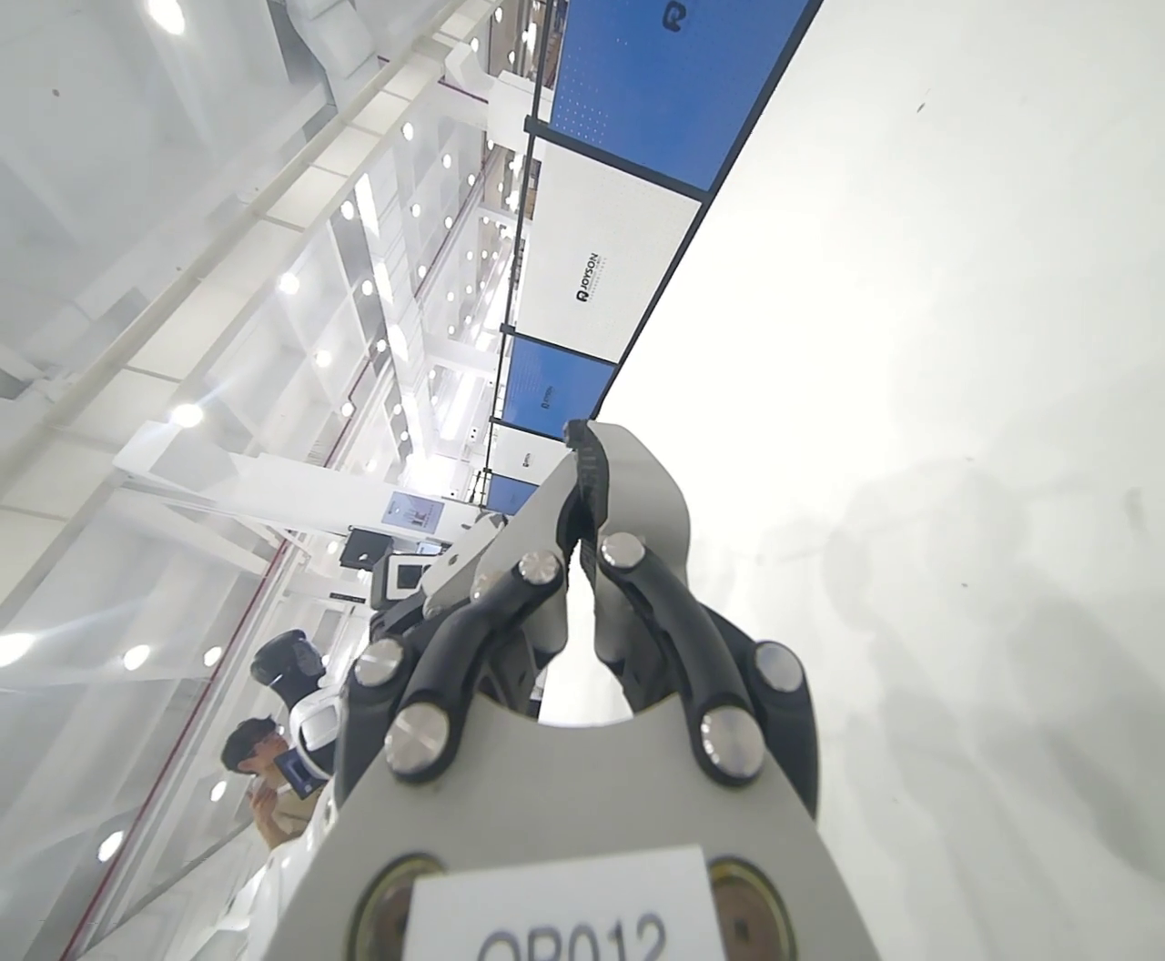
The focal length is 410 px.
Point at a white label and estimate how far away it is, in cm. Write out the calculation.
Location: (644, 905)
Edges: (411, 903), (712, 903)
Span in pixels = 712 - 411 = 301 px
Real span: about 3.2 cm
Depth = focal length * real span / span in pixels = 410 * 3.2 / 301 = 4.4 cm
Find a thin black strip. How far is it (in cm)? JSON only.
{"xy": [531, 125], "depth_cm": 187.8}
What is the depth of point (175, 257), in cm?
345.0
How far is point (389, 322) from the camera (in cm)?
516.3
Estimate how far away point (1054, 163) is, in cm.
11.0
